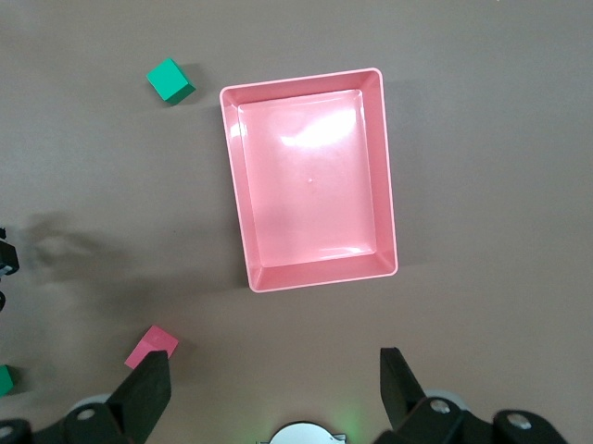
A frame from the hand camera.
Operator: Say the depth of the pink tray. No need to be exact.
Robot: Around 632mm.
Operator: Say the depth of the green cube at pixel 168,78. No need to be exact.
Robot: Around 565mm.
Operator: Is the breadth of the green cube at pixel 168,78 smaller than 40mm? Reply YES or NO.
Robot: NO
